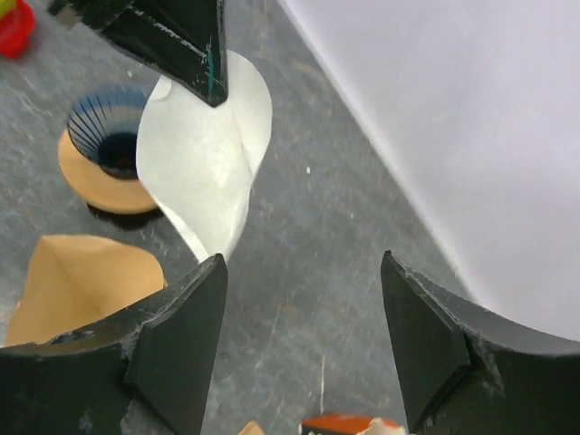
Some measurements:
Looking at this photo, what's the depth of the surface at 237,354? 47.0 cm
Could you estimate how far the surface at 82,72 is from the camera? 52.8 cm
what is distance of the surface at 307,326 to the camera 51.6 cm
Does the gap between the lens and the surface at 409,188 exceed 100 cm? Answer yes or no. No
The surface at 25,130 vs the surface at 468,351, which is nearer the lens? The surface at 468,351
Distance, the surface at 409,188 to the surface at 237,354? 40.6 cm
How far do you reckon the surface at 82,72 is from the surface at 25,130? 11.2 cm
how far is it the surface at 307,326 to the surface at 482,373 46.8 cm
